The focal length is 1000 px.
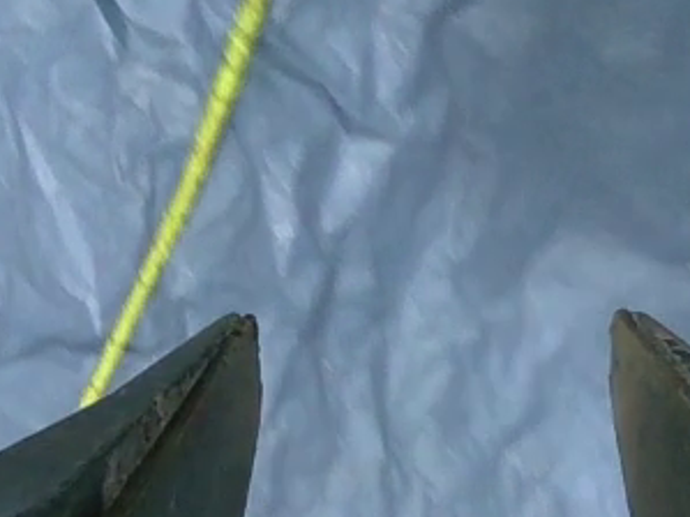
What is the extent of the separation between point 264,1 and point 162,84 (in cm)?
3.8

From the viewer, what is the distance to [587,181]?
21.7cm

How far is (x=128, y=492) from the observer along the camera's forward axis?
0.090 meters

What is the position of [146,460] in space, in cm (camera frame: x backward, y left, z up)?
(-9.5, 1.8, -1.9)

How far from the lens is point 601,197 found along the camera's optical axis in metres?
0.217

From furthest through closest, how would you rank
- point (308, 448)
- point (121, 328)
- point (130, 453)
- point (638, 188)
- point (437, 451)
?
point (121, 328)
point (308, 448)
point (437, 451)
point (638, 188)
point (130, 453)

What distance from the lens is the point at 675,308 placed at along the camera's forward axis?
8.49 inches

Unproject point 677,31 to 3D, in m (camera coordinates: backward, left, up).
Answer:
(-0.198, -0.068, 0.047)

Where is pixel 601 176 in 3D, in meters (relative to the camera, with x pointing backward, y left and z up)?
(-0.215, -0.057, 0.018)

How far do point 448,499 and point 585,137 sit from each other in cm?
10.6

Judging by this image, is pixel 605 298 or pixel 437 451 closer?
pixel 605 298

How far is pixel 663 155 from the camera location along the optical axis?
207mm

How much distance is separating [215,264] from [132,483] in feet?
0.610

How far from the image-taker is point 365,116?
23.8cm

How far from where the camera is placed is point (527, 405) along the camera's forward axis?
0.793 feet

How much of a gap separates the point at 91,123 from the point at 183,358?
16.2 centimetres

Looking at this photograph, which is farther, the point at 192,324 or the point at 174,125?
the point at 192,324

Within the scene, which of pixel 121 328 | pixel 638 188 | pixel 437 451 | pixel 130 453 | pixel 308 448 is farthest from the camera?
pixel 121 328

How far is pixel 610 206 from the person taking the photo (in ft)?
0.708

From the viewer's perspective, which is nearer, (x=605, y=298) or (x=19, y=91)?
(x=605, y=298)

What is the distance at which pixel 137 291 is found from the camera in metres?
0.294

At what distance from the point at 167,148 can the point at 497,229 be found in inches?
3.60

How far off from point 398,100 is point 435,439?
89 mm
